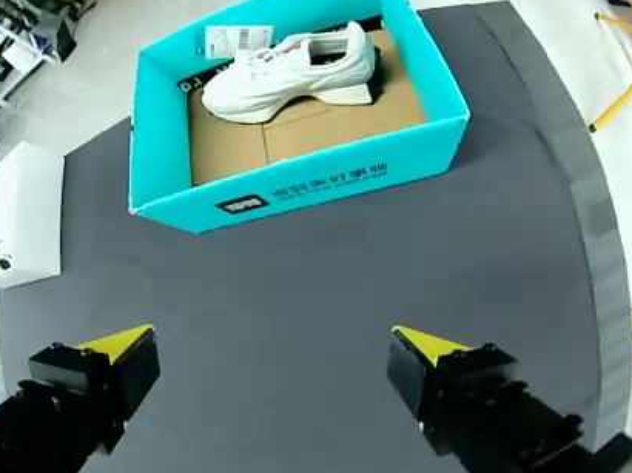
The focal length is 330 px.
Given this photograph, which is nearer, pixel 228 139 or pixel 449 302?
pixel 449 302

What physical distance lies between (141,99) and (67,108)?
243.0 cm

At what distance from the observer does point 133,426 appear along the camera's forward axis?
1.558 ft

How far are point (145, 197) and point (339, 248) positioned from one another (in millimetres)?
273

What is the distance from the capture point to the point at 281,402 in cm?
43.1

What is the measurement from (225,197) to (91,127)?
2094 mm

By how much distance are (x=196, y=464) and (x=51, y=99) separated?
3.117 m

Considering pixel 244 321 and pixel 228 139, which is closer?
pixel 244 321

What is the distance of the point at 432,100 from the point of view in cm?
38.3

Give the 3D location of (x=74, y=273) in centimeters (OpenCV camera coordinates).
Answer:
(-51.8, 9.1, 55.8)

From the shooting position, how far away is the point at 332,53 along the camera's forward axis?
43.7cm

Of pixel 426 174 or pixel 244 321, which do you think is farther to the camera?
pixel 244 321

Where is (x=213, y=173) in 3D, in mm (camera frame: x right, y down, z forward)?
(-167, -103, 504)

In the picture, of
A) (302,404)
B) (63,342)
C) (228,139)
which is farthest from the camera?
(63,342)

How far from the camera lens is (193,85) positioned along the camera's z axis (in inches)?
20.74

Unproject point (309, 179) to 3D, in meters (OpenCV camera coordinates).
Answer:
(-0.007, -0.064, 0.363)

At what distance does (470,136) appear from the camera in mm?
426

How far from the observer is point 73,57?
2.024 meters

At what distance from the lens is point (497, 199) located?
40.7 centimetres

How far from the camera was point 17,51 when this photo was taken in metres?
1.737

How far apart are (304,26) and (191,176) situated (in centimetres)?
31.7

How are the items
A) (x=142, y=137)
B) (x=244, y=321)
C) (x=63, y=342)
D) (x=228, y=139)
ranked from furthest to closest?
1. (x=63, y=342)
2. (x=228, y=139)
3. (x=244, y=321)
4. (x=142, y=137)

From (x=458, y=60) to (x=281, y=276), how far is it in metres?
0.452
